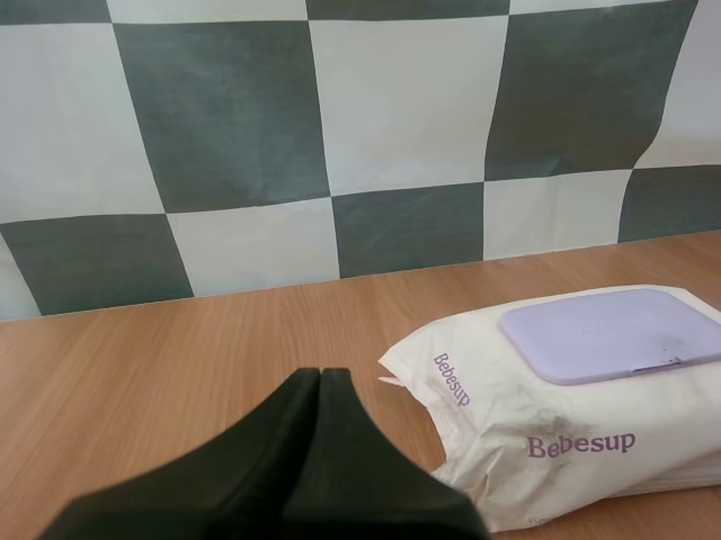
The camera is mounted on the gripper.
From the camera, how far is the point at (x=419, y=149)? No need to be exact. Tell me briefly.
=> About 16 inches from the camera.
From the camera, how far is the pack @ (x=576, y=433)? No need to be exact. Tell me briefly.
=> About 8 inches from the camera.
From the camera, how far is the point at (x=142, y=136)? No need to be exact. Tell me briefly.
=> About 15 inches from the camera.
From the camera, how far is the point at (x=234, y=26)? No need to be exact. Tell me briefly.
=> About 14 inches from the camera.
